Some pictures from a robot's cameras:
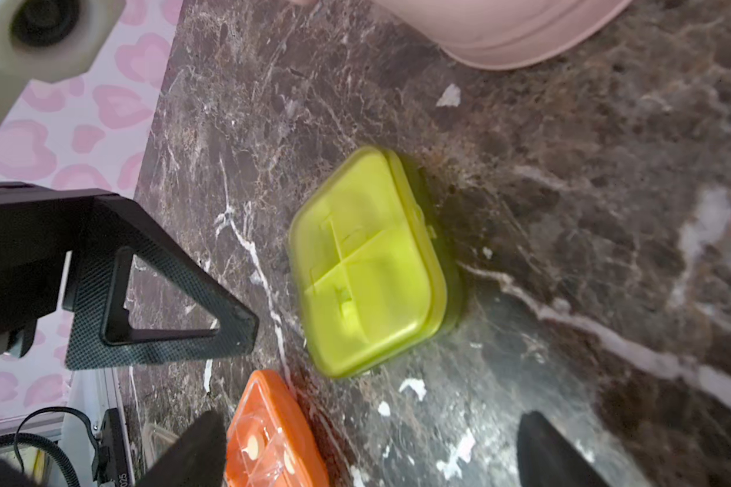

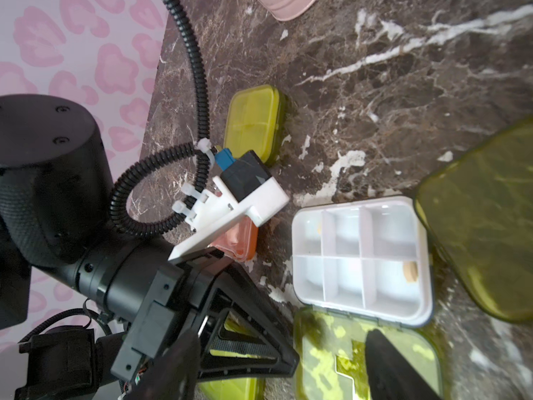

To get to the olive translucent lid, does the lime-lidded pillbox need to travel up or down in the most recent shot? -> down
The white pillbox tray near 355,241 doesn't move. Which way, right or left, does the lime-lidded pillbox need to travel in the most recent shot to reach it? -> right
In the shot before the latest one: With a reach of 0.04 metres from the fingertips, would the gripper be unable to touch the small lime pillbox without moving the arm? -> yep
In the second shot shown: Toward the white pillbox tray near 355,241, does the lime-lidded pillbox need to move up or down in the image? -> down
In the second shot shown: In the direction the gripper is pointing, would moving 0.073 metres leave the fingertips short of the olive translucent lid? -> nope
